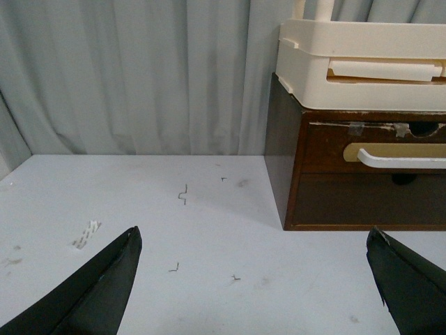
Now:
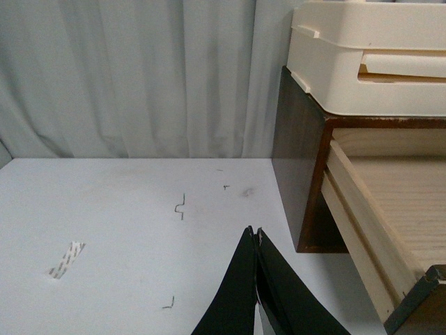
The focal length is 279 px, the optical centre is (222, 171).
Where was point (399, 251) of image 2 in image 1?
moved
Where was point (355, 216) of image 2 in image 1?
moved
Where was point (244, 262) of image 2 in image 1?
on the gripper
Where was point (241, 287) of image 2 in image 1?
on the gripper
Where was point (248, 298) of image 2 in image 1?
on the gripper
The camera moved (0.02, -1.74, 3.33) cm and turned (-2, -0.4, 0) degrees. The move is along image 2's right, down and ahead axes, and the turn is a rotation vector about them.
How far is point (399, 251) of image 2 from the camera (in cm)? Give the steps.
In image 1: it moved, so can't triangulate
Depth by eye: about 18.1 cm
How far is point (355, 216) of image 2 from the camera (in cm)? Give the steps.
In image 1: it moved, so can't triangulate
Depth by eye: about 25.3 cm
